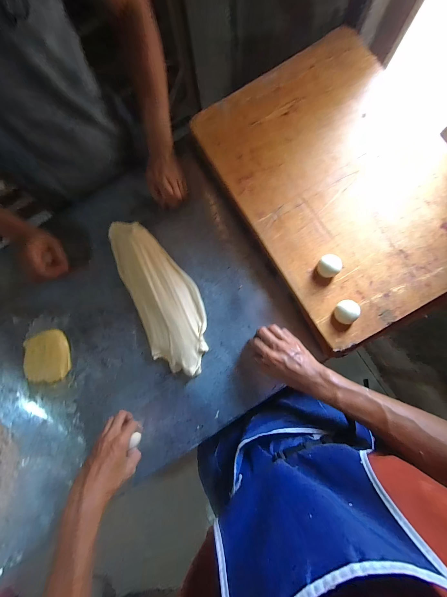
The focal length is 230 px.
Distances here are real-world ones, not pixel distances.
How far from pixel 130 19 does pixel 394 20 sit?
1.862 ft

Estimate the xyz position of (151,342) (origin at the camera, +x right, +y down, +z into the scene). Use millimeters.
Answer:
(-154, 95, 499)

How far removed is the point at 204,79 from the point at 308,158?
49.34 inches

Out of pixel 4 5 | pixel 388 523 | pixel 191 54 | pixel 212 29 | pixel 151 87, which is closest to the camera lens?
pixel 388 523

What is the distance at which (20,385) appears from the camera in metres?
0.52

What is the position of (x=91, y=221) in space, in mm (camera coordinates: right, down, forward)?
(-317, -184, 559)

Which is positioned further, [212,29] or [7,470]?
[212,29]

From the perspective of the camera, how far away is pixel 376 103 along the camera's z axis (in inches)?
25.16

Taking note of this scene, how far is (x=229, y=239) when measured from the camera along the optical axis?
541mm

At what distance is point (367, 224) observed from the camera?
0.47 meters

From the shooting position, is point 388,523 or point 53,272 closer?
point 388,523

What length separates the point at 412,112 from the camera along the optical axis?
602 millimetres

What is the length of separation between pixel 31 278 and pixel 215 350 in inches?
17.83

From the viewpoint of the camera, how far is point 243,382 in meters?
0.49

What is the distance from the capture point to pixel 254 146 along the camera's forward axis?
519 mm

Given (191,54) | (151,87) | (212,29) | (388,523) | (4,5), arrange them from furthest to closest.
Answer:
(191,54), (212,29), (151,87), (4,5), (388,523)

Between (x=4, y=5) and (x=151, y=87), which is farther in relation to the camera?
(x=151, y=87)

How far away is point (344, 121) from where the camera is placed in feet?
1.65

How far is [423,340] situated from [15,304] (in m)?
1.32

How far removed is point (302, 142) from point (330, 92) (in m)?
0.12

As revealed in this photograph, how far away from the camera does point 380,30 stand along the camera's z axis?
0.54 meters

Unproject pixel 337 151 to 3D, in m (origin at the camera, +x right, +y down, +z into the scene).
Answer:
(0.246, -0.316, 0.503)

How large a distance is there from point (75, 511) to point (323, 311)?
19.79 inches
